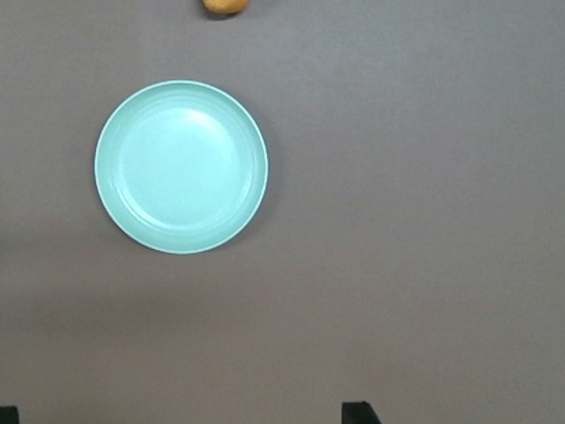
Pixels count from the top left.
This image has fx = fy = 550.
[request] distance the plate at pixel <182, 167> and the spot at <338, 110>
In cm, please. Just the number.
[reply] 19.3
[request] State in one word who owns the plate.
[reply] Unknown
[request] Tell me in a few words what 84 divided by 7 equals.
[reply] It equals 12
[request] Depth reading at the plate at pixel <182, 167>? In cm, please. Just the number.
[reply] 63.1
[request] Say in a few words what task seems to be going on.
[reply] Possibly placing an object on a plate
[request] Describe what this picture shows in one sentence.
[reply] A round light turquoise plate sits on a plain grey-brown surface, with part of a rounded orange-brown object at the top edge and dark gripper tips at the bottom.
